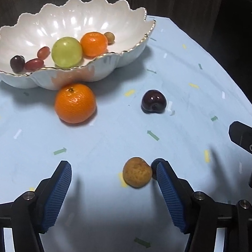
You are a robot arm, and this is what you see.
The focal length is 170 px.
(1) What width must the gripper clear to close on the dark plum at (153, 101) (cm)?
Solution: 3.0 centimeters
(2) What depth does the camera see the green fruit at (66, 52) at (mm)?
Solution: 215 millimeters
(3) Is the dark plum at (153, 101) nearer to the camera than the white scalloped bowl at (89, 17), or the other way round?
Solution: the dark plum
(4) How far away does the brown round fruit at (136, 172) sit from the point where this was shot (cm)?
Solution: 13.7 centimeters
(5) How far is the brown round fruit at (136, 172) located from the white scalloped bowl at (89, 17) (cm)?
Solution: 33.4 centimeters
